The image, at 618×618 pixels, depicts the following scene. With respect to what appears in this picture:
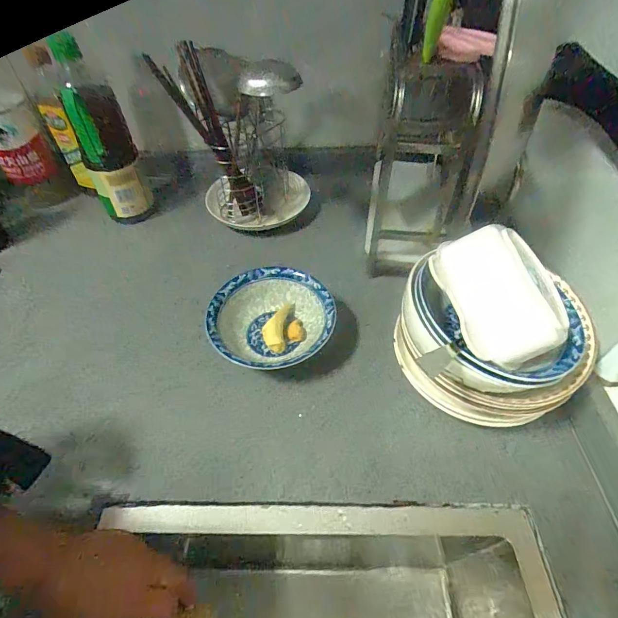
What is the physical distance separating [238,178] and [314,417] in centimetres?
38.4

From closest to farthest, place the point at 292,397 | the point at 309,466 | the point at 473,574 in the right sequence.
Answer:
the point at 309,466, the point at 292,397, the point at 473,574

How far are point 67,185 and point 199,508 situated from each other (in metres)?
0.61

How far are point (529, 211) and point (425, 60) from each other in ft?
0.78

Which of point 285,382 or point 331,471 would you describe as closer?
point 331,471

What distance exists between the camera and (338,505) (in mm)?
368

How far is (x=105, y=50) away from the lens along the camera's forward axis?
1.951 ft

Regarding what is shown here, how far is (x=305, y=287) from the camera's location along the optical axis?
494 millimetres

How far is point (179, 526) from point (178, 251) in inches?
17.63

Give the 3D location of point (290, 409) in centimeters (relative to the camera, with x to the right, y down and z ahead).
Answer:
(-2.1, 11.5, 43.1)

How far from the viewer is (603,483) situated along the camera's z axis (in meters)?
0.36

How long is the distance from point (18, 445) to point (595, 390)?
1.771ft

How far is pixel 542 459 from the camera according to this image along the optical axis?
0.38 meters

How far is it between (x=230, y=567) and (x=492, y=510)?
0.34 m

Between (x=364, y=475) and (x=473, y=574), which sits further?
(x=473, y=574)

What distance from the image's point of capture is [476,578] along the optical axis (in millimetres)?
482

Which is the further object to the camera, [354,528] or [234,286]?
[234,286]

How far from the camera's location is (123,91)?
607mm

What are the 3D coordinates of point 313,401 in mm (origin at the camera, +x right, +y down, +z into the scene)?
(5, 107, 437)

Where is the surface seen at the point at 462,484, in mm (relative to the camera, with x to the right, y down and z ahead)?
(152, 174, 380)

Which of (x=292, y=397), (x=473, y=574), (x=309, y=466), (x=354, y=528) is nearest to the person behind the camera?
(x=354, y=528)

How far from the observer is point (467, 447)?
0.40 meters

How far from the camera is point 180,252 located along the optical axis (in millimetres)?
661
